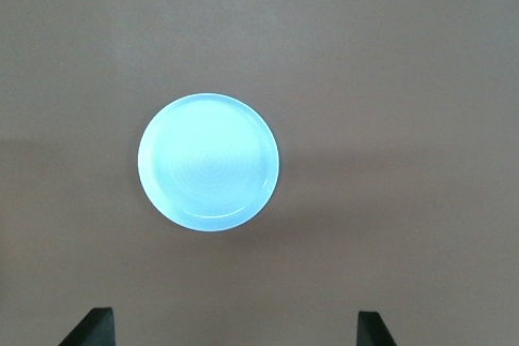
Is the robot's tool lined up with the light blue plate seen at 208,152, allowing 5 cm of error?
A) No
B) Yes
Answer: A
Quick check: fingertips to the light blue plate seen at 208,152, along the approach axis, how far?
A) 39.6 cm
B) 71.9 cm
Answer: A
